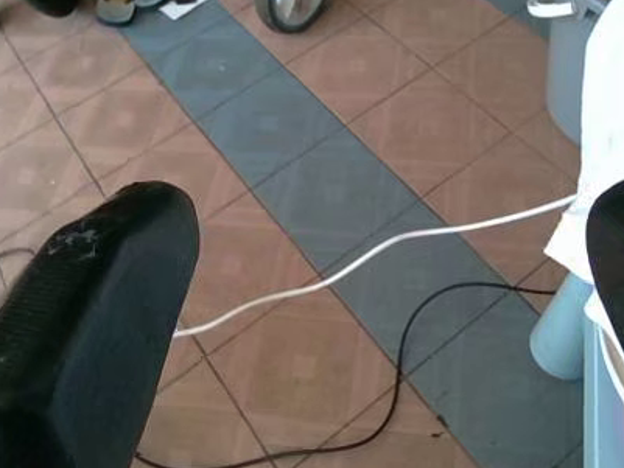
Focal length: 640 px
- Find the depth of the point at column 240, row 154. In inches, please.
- around 40.3 in
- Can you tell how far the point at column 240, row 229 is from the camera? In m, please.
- around 0.960 m
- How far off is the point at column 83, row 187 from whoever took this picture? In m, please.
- around 1.053 m
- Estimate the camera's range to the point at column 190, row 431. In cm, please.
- around 83.2 cm
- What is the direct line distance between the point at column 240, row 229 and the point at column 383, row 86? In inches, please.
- around 13.4 in
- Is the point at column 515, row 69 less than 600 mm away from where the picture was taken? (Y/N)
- N
